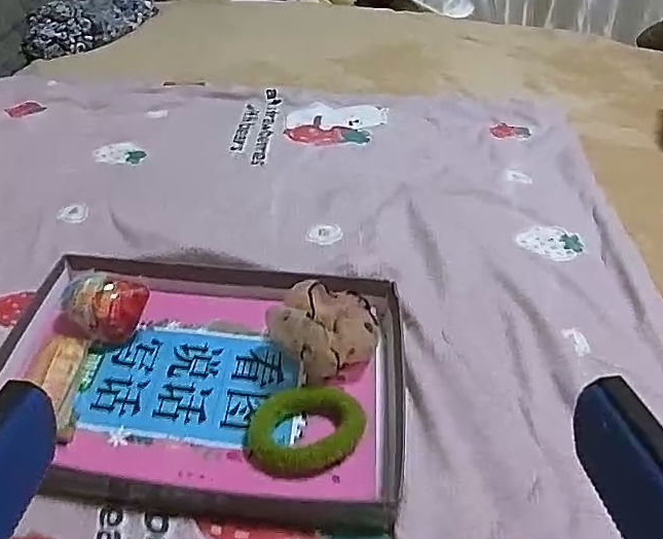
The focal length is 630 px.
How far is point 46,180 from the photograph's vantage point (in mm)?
699

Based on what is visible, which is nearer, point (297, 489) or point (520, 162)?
point (297, 489)

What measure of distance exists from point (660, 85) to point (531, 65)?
301 millimetres

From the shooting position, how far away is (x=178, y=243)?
60.9 cm

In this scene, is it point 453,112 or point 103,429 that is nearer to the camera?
point 103,429

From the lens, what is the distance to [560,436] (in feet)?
1.437

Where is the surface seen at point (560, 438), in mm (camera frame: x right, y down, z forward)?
(169, 128, 436)

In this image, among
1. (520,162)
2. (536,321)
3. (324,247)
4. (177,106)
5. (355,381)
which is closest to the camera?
(355,381)

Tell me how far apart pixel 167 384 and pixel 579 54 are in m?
1.283

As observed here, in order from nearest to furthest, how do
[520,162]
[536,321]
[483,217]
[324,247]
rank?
[536,321], [324,247], [483,217], [520,162]

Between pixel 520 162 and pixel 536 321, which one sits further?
pixel 520 162

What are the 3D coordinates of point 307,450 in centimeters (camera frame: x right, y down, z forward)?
(-1.5, 12.0, 40.7)

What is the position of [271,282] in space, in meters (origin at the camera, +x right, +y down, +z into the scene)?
(-0.052, 0.012, 0.557)

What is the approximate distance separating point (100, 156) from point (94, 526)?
51.7 cm

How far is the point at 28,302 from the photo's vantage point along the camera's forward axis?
0.538 meters

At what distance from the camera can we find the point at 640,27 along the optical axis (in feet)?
8.279

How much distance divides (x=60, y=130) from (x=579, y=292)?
27.48 inches

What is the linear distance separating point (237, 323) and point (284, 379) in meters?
0.076

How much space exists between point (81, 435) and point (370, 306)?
0.869ft

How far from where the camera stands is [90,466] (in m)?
0.404

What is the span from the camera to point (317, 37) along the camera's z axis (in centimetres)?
133.1

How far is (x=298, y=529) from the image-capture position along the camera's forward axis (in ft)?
1.250

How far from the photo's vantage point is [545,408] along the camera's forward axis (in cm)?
46.3
